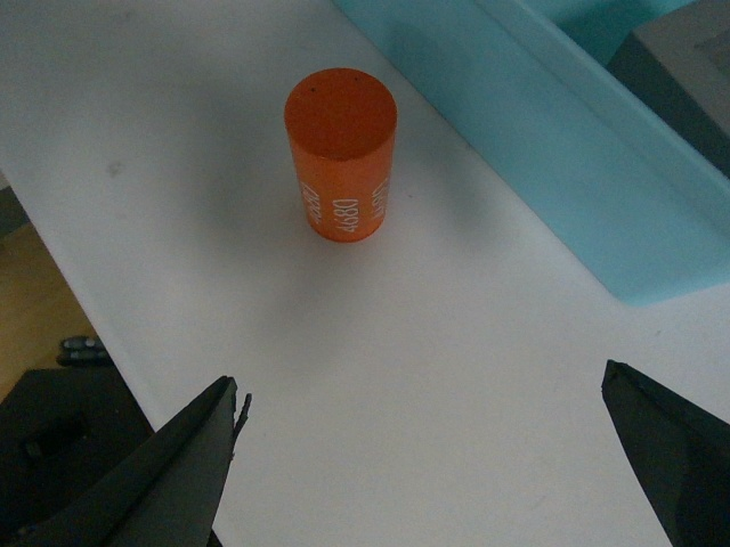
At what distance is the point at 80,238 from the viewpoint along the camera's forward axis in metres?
0.247

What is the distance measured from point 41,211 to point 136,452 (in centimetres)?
23.6

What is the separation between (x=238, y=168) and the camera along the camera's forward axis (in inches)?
10.45

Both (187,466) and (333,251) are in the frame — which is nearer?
(187,466)

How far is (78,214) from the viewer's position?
25.2 centimetres

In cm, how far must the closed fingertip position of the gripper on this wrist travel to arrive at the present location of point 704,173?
13.6

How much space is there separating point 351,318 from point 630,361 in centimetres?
15.0

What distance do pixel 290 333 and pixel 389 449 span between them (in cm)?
7.7

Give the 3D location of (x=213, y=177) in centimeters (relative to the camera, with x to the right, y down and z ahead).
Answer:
(-8.8, -5.9, 26.3)

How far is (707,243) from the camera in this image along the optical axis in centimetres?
17.0

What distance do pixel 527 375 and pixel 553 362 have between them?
0.053 feet

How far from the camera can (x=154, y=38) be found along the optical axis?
0.965 feet

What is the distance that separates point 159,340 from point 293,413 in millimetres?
79

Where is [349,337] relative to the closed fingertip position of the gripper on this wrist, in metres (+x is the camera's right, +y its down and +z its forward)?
(-0.016, 0.008, 0.138)

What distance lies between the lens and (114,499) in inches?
2.58

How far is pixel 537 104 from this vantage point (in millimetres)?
199

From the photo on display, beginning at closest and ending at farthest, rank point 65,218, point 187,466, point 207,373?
point 187,466
point 207,373
point 65,218

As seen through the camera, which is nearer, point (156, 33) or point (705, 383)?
point (705, 383)

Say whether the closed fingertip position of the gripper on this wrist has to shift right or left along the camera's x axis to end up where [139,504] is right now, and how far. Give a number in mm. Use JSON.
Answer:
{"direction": "left", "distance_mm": 41}

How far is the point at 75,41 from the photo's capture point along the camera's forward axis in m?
0.291

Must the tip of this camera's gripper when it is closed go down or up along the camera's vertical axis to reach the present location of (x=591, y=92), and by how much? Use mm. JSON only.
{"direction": "up", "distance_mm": 93}

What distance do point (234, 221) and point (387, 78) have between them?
0.136 m

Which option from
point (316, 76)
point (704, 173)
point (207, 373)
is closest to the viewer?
point (704, 173)

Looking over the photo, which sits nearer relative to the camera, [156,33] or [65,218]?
[65,218]

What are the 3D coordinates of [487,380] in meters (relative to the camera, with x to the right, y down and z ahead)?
(0.063, 0.052, 0.234)

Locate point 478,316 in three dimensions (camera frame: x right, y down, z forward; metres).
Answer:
(0.061, 0.020, 0.245)

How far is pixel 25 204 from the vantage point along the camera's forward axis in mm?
252
